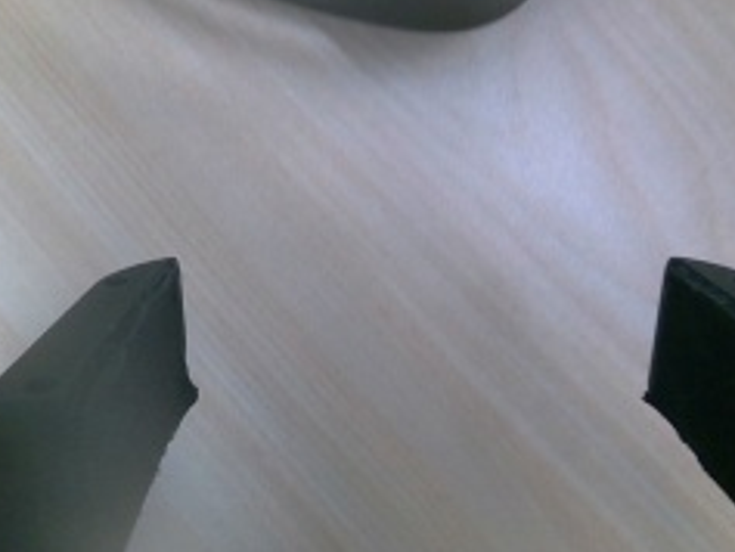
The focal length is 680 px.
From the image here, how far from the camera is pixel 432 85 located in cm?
16.3

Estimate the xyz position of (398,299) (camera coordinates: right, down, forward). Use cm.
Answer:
(0.8, 0.6, 16.8)

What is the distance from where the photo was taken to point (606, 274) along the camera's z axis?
166mm

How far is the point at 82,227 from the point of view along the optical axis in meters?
0.169

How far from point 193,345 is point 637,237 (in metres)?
0.113

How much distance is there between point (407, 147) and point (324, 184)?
0.073 feet

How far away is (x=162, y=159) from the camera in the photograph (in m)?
0.166

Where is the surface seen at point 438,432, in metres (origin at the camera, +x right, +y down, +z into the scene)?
(0.018, 0.039, 0.171)

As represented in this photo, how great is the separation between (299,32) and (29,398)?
122mm

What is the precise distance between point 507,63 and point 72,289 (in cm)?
12.2

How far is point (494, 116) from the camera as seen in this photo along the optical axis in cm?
16.3

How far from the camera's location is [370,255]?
0.167 m

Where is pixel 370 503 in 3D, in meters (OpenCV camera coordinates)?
(0.001, 0.058, 0.173)

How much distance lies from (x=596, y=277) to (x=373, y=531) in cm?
8.5

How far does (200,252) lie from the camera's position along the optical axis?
0.168 metres

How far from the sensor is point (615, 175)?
163mm

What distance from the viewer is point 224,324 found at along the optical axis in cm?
17.0
